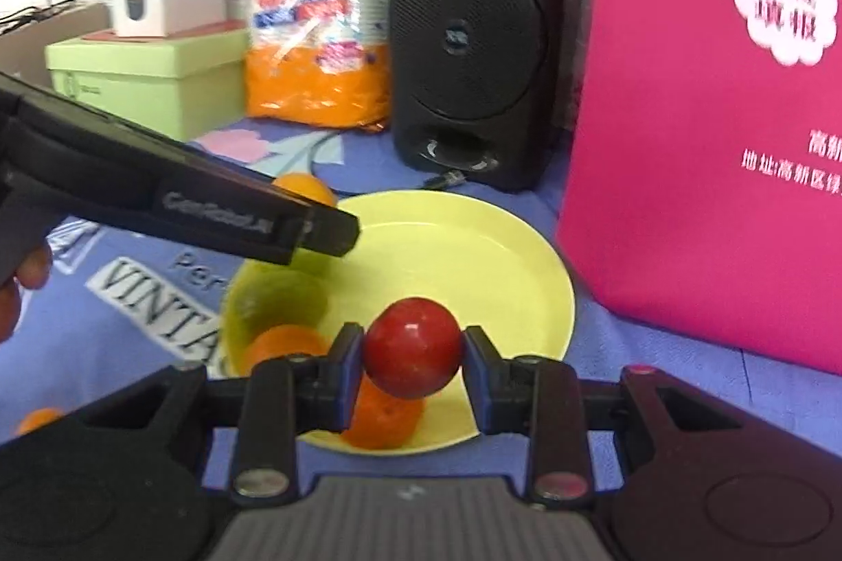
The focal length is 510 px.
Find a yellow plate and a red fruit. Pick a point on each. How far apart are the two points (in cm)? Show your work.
Yellow plate: pixel (463, 253), depth ≈ 31.2 cm
Red fruit: pixel (413, 342), depth ≈ 12.5 cm
Difference in the image plane ≈ 3.3 cm
Depth difference = 31.2 - 12.5 = 18.7 cm
Straight-line distance = √(difference in the image plane² + depth difference²) = √(3.3² + 18.7²) = 19.0 cm
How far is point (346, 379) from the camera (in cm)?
10.0
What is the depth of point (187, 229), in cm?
11.8
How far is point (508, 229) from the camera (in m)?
0.307
